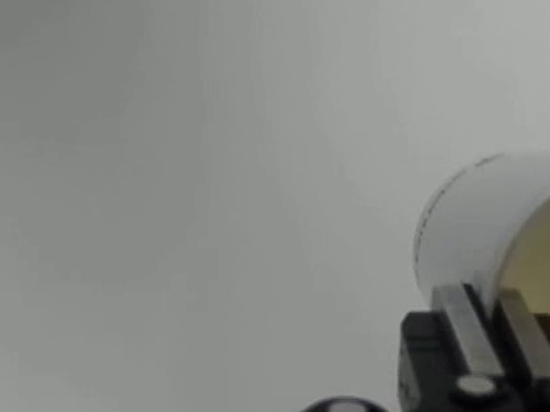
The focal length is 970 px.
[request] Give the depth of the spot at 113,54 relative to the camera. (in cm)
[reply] 33.0
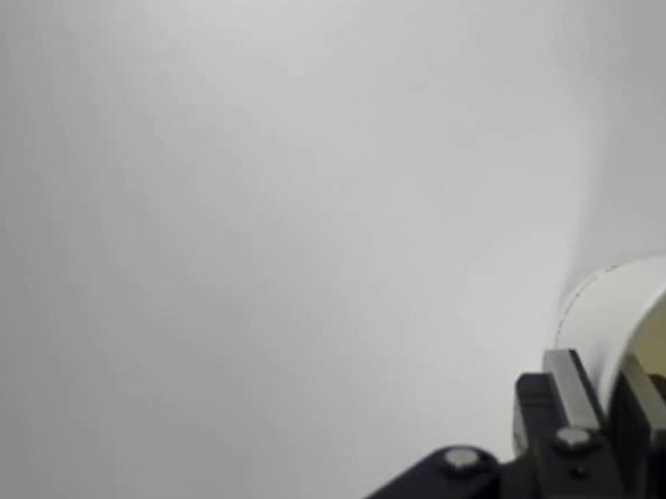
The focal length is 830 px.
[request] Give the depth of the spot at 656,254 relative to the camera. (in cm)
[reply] 24.2
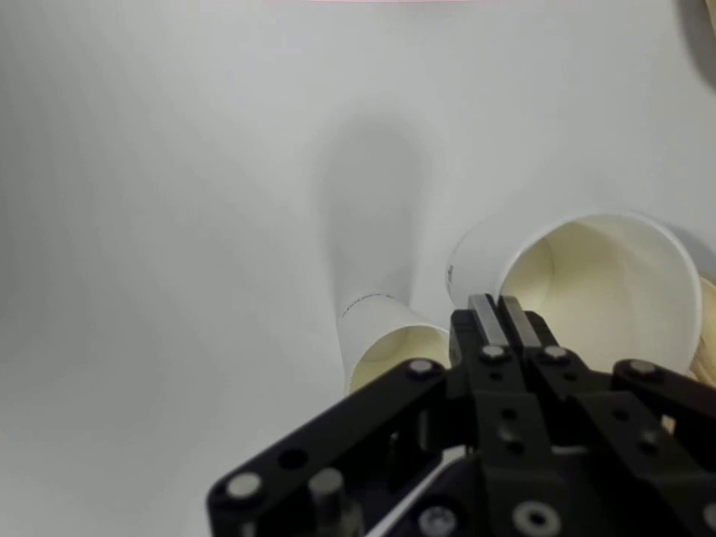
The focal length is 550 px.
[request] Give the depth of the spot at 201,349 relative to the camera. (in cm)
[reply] 36.9
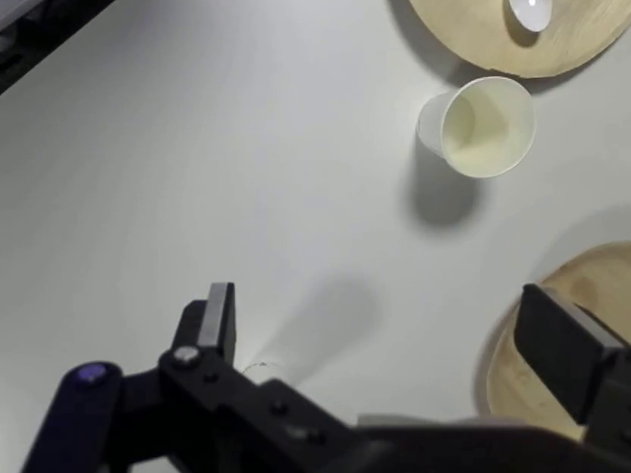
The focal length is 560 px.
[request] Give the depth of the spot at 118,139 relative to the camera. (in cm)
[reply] 47.6
